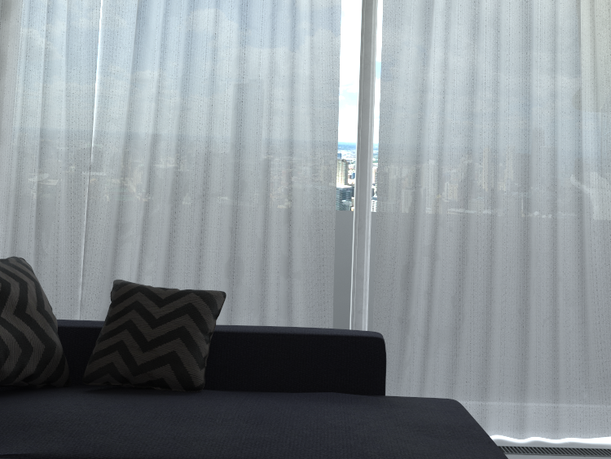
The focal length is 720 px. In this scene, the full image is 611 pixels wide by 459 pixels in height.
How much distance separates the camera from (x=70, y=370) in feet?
8.58

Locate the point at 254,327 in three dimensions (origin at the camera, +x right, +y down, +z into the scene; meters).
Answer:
(-0.18, 0.35, 2.67)

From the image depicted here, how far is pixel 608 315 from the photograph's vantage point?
3.16m

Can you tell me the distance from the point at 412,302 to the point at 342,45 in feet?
4.11

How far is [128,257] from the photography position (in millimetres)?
3289

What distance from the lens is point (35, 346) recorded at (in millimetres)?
2402

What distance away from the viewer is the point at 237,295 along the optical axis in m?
3.24

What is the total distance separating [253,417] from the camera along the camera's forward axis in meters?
2.07

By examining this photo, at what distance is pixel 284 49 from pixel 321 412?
179 centimetres

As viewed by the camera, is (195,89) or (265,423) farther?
(195,89)

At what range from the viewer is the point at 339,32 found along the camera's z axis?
3268mm

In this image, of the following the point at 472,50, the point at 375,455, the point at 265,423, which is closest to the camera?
the point at 375,455

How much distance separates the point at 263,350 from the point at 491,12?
1.85 metres

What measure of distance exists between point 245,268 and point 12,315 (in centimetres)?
111

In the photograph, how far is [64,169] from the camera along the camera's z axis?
10.8 feet

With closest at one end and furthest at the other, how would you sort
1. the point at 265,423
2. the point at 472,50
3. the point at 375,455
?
1. the point at 375,455
2. the point at 265,423
3. the point at 472,50

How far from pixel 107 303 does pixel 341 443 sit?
167 cm

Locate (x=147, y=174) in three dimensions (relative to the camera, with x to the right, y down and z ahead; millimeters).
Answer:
(-712, -252, 3283)

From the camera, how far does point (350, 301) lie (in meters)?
3.35

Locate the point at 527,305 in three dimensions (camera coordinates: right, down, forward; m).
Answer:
(0.97, 0.33, 3.14)

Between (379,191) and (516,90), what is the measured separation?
78 centimetres

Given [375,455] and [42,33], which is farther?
[42,33]

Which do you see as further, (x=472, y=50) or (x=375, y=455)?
(x=472, y=50)
